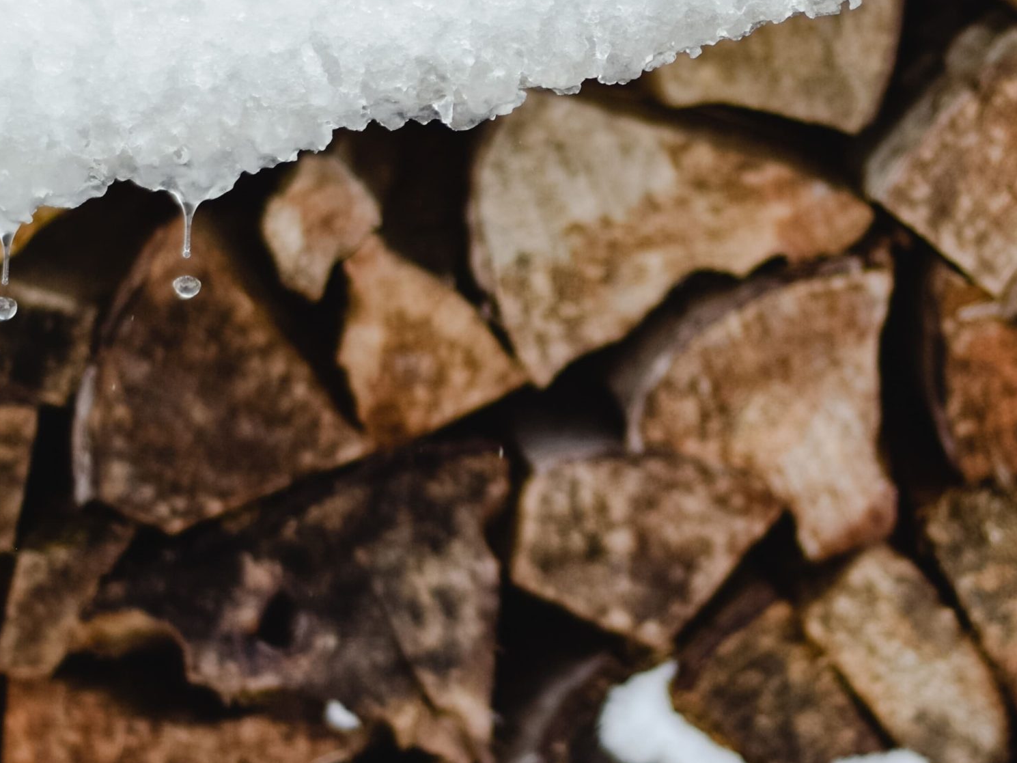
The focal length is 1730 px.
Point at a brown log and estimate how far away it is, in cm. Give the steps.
Position in the image: (626, 220)
Opposite edges: (472, 238), (857, 200)
Apparent span = sqrt((857 - 472)^2 + (238 - 200)^2) = 387 px
Real span ≈ 14.2 cm
Depth = focal length * real span / apparent span = 1730 * 14.2 / 387 = 63.5 cm
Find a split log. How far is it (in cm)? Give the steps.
Position in the image: (343, 597)
Opposite edges: (98, 593), (497, 600)
Apparent span = sqrt((497 - 98)^2 + (600 - 593)^2) = 399 px
Real span ≈ 15.3 cm
Depth = focal length * real span / apparent span = 1730 * 15.3 / 399 = 66.3 cm
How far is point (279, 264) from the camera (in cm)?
62.8
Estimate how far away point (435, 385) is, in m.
0.65
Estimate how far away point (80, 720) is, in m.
0.67
